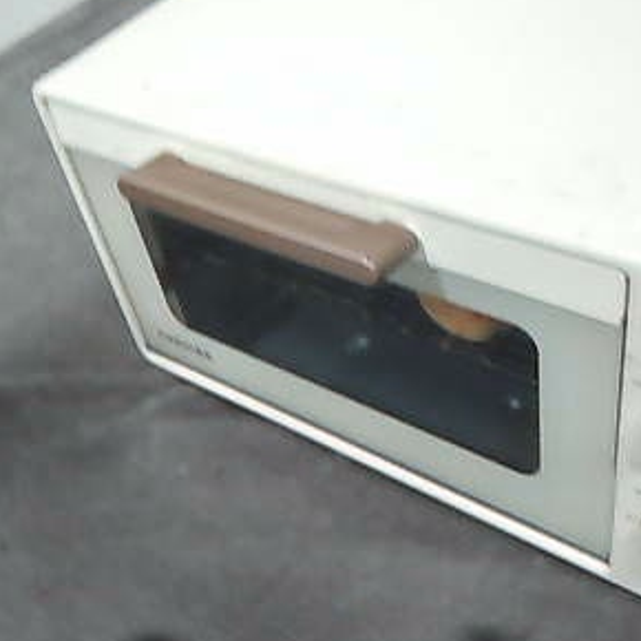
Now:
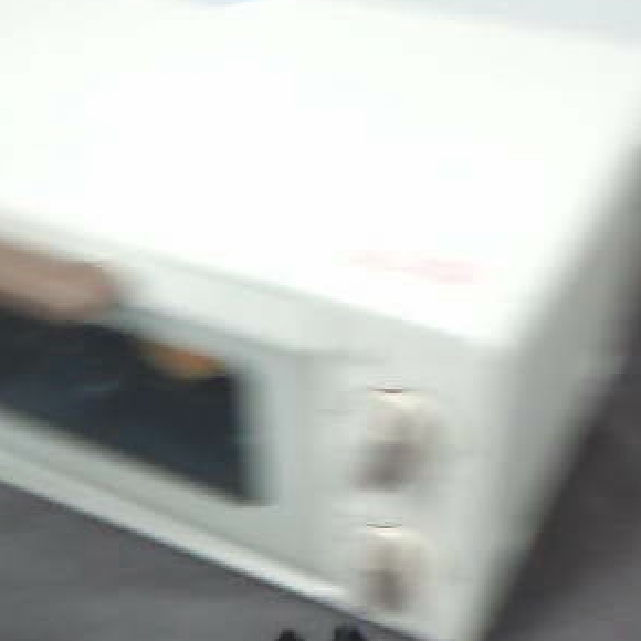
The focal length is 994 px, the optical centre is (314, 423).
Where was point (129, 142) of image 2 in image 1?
[430, 96]
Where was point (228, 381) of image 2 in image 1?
[513, 344]
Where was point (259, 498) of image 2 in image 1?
[536, 466]
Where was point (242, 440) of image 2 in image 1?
[523, 405]
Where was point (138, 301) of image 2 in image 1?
[432, 261]
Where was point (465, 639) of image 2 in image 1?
out of view
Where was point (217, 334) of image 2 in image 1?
[511, 297]
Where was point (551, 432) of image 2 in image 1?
out of view
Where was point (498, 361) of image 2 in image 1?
out of view
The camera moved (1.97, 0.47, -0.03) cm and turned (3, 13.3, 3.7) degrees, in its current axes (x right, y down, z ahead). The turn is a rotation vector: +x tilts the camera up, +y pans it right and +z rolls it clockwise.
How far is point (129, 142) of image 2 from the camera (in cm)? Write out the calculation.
Same point in image 1: (430, 96)
Lens distortion: small
Corrected for the turn = (430, 96) rotated by (-3, -13.3, -3.7) degrees = (179, 153)
Parallax in x = 179 − 129 = 50 px
Pixels from centre = 179 − 314 = -135 px
Depth = (focal length × move right − pixels from centre × move ahead) / parallax = (994 × 1.97 − (-135) × (-0.03)) / 50 = (1958.18 − 4.05) / 50 = 1954.13 / 50 = 39.1 cm
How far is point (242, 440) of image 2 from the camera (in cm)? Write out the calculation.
Same point in image 1: (523, 405)
Lens distortion: small
Corrected for the turn = (523, 405) rotated by (-3, -13.3, -3.7) degrees = (289, 451)
Parallax in x = 289 − 242 = 47 px
Pixels from centre = 289 − 314 = -25 px
Depth = (focal length × move right − pixels from centre × move ahead) / parallax = (994 × 1.97 − (-25) × (-0.03)) / 47 = (1958.18 − 0.75) / 47 = 1957.43 / 47 = 41.6 cm
